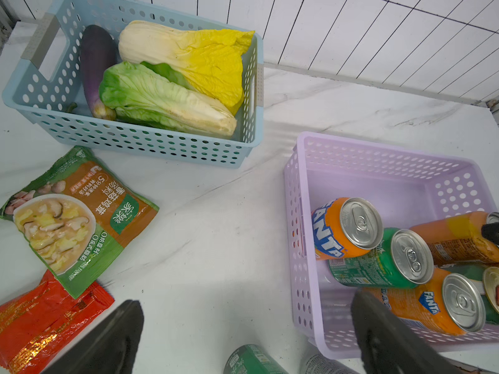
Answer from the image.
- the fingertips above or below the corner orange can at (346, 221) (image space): Below.
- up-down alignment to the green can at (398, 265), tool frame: 8.1 centimeters down.
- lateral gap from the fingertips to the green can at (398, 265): 17.2 centimeters right.
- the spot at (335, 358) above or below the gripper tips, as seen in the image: Below.
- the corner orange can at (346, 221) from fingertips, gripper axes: 12.0 centimeters right; 4.5 centimeters down; 12.6 centimeters forward.
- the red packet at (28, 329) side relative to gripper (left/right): Left.
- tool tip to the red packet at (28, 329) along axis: 6.6 centimeters.
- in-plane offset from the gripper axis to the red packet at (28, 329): 20.8 centimeters left; 12.6 centimeters down.
